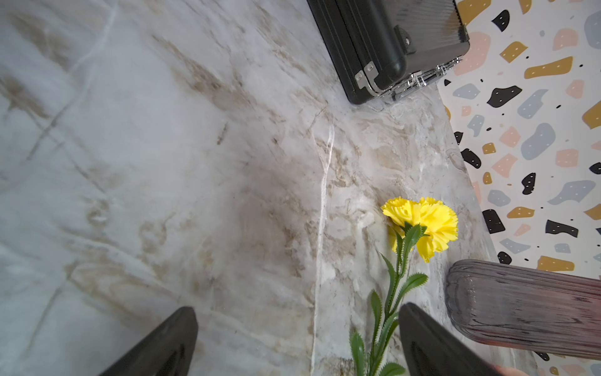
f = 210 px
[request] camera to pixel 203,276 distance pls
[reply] 128 mm
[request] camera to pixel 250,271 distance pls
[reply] 145 mm
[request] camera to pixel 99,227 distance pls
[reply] 105 mm
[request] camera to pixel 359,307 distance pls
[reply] 198 mm
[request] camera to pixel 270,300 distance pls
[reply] 150 mm
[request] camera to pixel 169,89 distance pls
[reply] 135 mm
